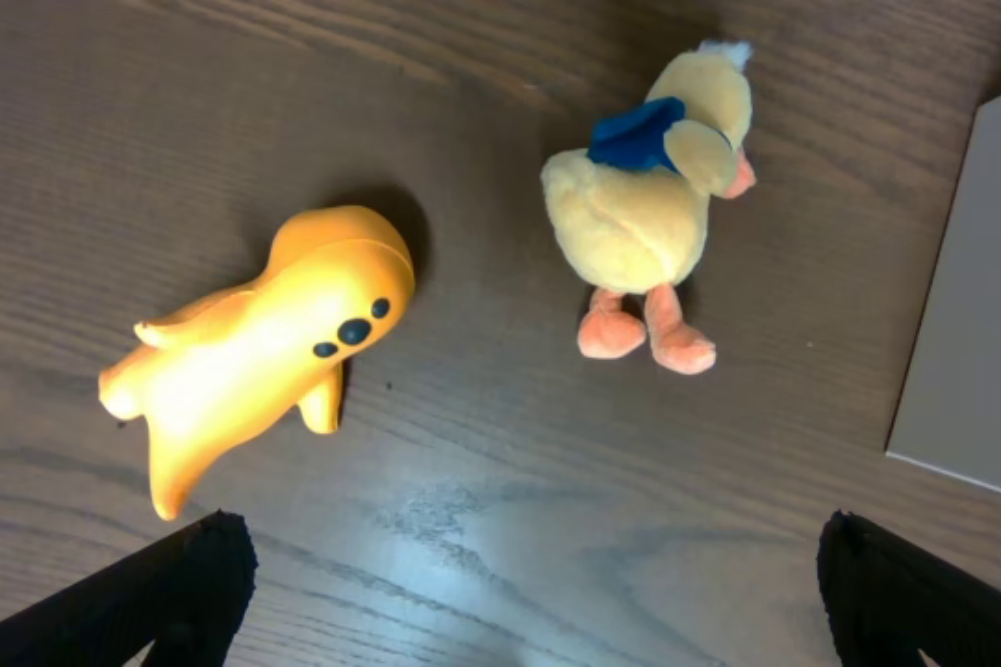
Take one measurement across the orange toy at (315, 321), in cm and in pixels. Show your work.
True size ≈ 12.7 cm
Edge pixels: (150, 436), (408, 258)
Apparent size = √((408 − 150)² + (436 − 258)²) = 313 px
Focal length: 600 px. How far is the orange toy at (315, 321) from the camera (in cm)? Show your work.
Depth = focal length × true size / apparent size = 600 × 12.7 / 313 = 24.3 cm
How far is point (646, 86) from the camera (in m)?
0.304
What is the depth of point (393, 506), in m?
0.303
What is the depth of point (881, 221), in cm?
30.6
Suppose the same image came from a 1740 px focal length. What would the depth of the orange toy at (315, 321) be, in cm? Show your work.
Depth = focal length × true size / apparent size = 1740 × 12.7 / 313 = 70.6 cm
